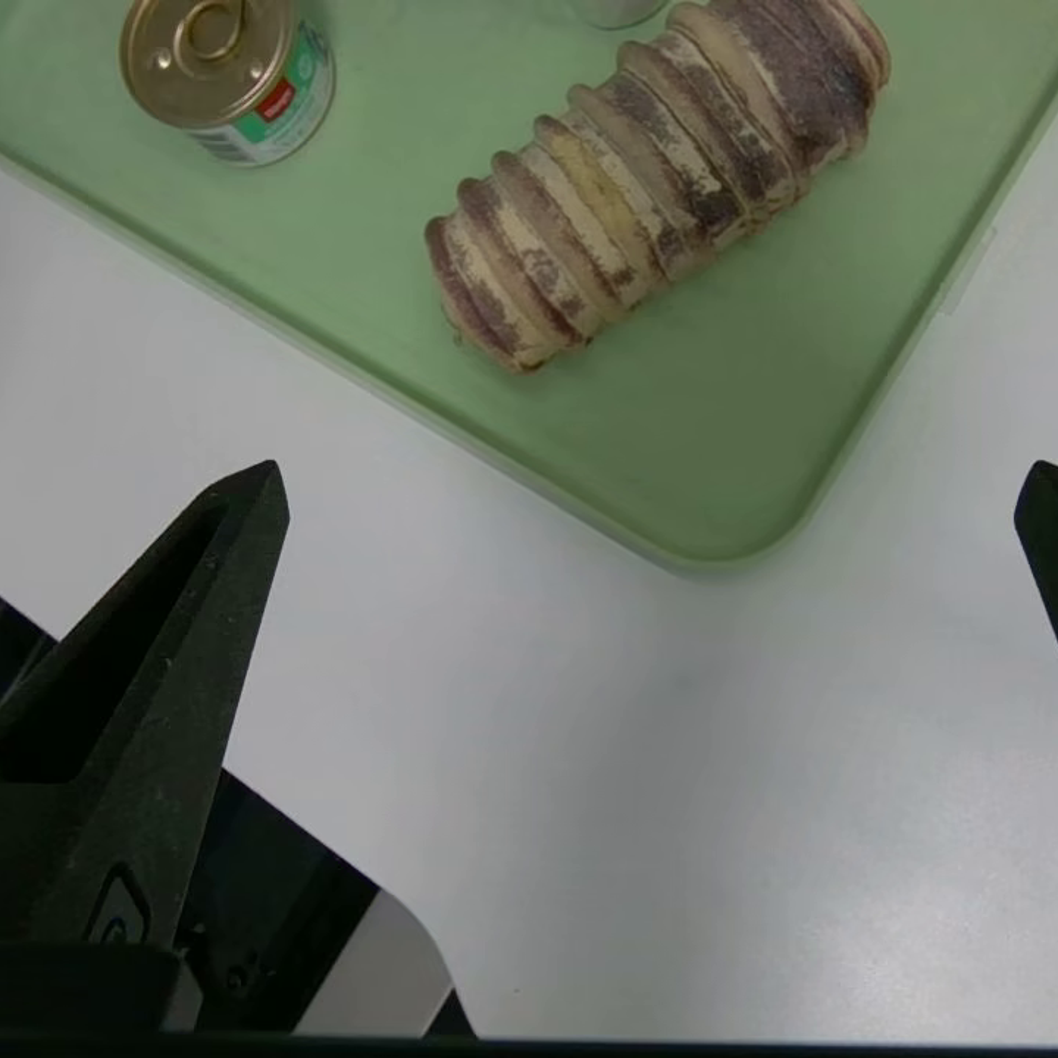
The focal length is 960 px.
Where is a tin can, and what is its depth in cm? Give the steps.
Pixel: (228, 68)
Opposite edges: (127, 83), (334, 83)
Span in pixels = 334 − 127 = 207 px
True span ≈ 7.0 cm
Depth = focal length × true span / span in pixels = 960 × 7.0 / 207 = 32.5 cm
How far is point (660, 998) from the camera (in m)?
0.295
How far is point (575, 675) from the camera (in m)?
0.310
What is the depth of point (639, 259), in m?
0.284
